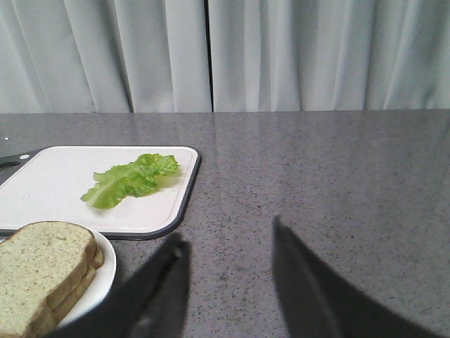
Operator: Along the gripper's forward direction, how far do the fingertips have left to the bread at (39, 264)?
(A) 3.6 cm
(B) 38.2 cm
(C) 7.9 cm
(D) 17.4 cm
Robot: D
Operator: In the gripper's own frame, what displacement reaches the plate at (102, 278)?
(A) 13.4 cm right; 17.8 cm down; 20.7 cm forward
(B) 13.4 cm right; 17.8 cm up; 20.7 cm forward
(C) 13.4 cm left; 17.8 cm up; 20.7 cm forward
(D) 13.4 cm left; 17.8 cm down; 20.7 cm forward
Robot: D
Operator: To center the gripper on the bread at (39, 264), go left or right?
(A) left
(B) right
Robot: A
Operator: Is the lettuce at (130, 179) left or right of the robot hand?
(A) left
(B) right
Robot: A
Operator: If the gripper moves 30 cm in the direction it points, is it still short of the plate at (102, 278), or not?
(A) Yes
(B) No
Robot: B
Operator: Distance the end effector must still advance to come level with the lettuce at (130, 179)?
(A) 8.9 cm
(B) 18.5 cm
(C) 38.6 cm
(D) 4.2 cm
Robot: C
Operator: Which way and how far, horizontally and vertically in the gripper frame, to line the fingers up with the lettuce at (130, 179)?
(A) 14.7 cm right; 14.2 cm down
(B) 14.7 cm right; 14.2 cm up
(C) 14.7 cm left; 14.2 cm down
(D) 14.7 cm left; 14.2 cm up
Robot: C
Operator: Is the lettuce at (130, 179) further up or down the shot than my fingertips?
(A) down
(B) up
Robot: B
